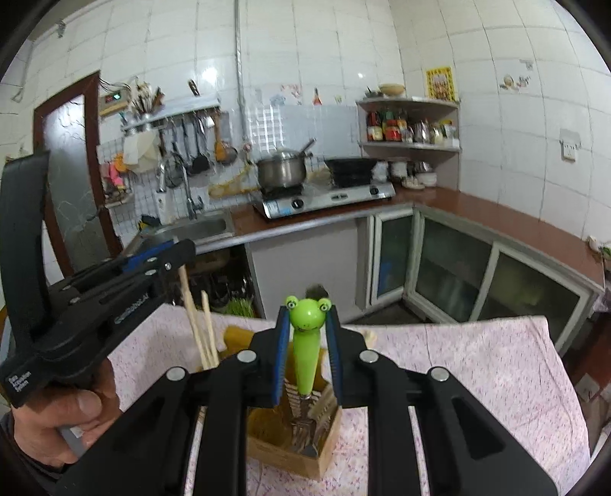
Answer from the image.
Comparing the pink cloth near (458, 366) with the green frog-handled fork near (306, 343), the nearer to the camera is the green frog-handled fork.
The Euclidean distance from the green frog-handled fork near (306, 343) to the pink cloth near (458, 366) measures 34 cm.
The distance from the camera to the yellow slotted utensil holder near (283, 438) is 23 cm.
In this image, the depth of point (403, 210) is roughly 118 cm.
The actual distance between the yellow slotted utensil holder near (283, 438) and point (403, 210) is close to 119 cm.
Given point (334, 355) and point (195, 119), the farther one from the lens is point (195, 119).
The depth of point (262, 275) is 105 cm.
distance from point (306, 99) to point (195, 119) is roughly 72 cm
